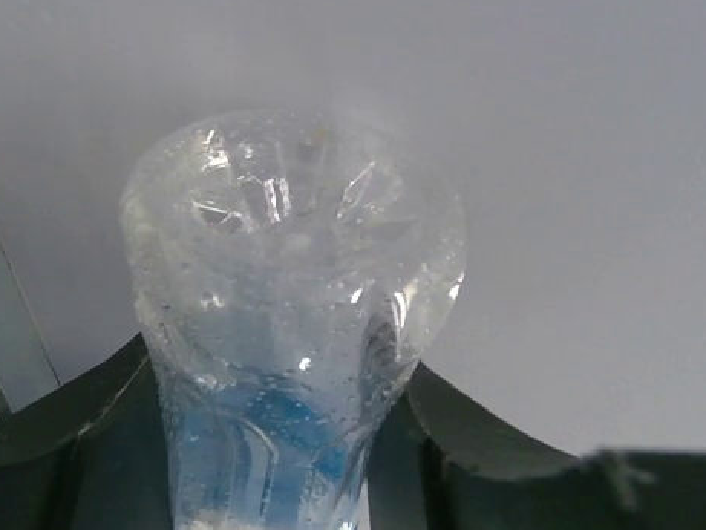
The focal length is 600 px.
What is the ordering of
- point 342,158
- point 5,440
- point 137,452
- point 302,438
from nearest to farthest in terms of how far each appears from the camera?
point 5,440 < point 137,452 < point 302,438 < point 342,158

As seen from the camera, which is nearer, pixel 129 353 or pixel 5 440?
pixel 5 440

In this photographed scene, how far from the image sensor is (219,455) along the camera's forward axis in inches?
4.61

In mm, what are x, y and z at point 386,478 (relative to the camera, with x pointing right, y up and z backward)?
(5, -35, -99)

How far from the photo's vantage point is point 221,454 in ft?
0.384

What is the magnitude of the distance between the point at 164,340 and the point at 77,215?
0.041 m

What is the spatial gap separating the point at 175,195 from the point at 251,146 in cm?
2.1

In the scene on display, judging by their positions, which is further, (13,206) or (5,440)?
(13,206)

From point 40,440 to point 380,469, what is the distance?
5.8cm

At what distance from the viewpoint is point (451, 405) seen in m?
0.091

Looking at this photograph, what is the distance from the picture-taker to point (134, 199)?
0.136m

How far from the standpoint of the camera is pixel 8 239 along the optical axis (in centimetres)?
13.5

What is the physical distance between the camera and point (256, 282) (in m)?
0.138

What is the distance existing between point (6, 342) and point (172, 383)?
55mm

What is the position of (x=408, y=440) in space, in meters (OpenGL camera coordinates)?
(0.007, -0.023, -0.081)

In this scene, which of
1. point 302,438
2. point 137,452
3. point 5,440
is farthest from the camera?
point 302,438

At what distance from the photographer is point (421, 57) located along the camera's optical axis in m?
0.107

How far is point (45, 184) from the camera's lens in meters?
0.127

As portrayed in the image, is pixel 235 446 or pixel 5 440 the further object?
pixel 235 446

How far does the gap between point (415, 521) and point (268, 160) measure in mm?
86

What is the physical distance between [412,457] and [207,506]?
0.064m

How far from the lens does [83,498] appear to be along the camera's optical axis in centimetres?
6.8

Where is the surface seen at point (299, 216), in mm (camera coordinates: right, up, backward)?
(-13, 11, -142)
